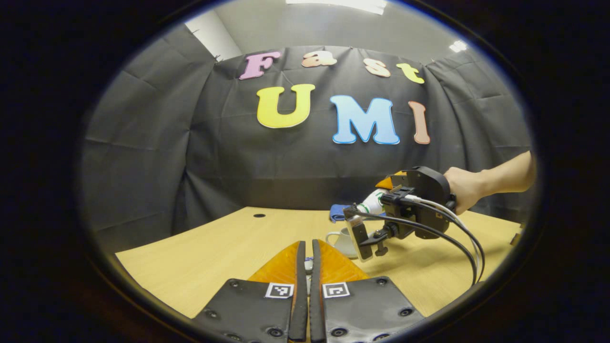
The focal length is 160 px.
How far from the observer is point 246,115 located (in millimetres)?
629

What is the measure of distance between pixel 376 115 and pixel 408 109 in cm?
20.6

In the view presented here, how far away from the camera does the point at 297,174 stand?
24.41 inches

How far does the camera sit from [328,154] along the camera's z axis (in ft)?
1.99

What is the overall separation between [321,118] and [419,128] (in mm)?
487

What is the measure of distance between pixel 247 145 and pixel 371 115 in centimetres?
57.1

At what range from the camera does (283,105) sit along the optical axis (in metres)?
0.61

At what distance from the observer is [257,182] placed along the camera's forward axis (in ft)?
2.08

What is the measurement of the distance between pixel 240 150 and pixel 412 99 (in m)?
0.92

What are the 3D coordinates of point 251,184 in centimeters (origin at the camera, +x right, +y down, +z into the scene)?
(-23.3, 4.6, 63.5)

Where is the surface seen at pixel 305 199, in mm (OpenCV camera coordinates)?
(2, 116, 625)

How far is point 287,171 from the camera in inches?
24.50

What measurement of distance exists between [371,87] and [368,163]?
0.43 metres

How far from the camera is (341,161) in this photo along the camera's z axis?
1.986 ft

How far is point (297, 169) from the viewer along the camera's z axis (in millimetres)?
619

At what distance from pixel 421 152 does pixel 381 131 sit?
22.9 cm

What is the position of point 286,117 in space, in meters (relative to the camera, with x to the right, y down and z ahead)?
(-0.079, -0.283, 0.616)

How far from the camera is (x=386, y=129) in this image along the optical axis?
57.8 cm
